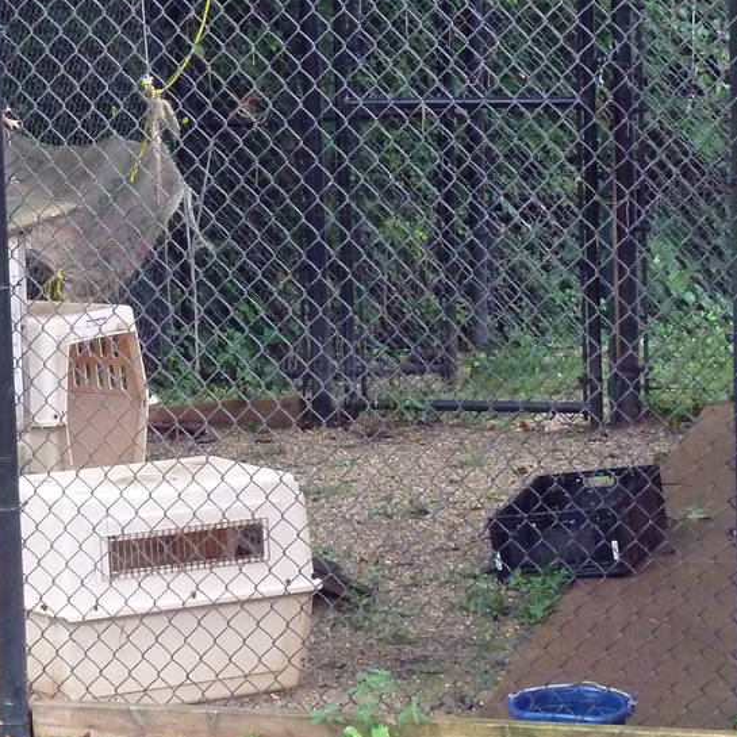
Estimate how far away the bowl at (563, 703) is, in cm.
890.0
